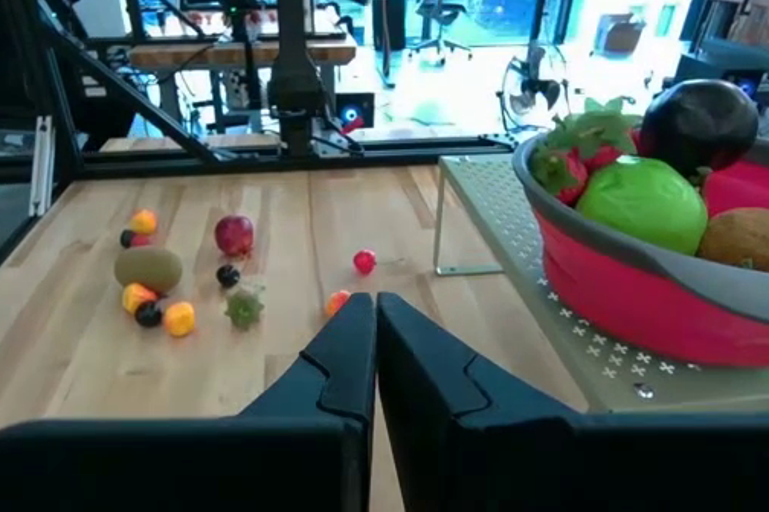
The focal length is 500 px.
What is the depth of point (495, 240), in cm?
37.0
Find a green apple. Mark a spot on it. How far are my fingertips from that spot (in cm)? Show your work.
Where the fingertips would meet: at (387, 321), depth ~ 10.9 cm
Green apple: at (638, 200), depth ~ 25.5 cm
Forward = object depth - fingertip depth = 25.5 - 10.9 = 14.6 cm
Right of the fingertips ~ 14.4 cm
Down from the fingertips ~ -3.8 cm
Straight-line distance = sqrt(forward**2 + right**2 + down**2) = sqrt(14.6**2 + 14.4**2 + (-3.8)**2) = 20.9 cm
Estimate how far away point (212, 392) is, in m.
0.42
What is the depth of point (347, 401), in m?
0.06
